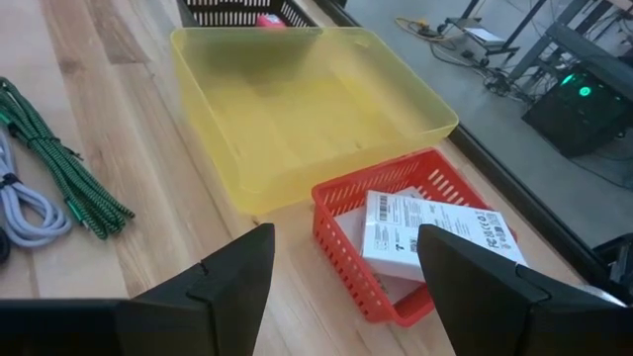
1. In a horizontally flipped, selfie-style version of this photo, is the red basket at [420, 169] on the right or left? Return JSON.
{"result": "left"}
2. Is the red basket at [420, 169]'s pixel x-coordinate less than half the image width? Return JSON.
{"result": "no"}
